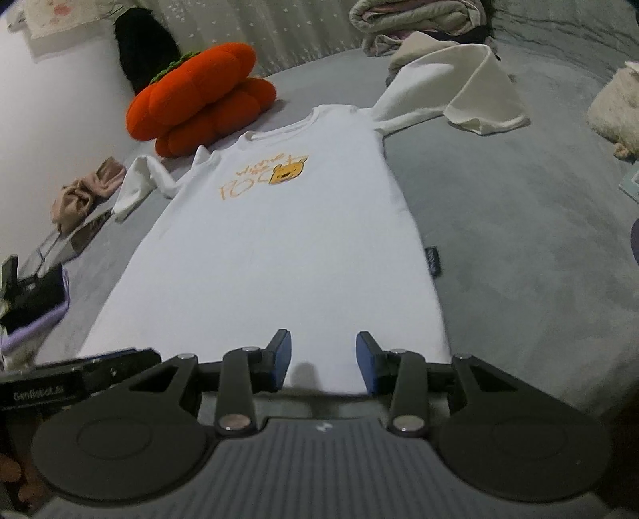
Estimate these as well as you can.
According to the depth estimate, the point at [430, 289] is 7 inches from the camera.
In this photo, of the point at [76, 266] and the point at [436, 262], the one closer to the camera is the point at [436, 262].
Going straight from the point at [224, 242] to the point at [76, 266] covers 17 inches.
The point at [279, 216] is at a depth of 11 inches.
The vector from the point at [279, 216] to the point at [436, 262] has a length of 6 inches.
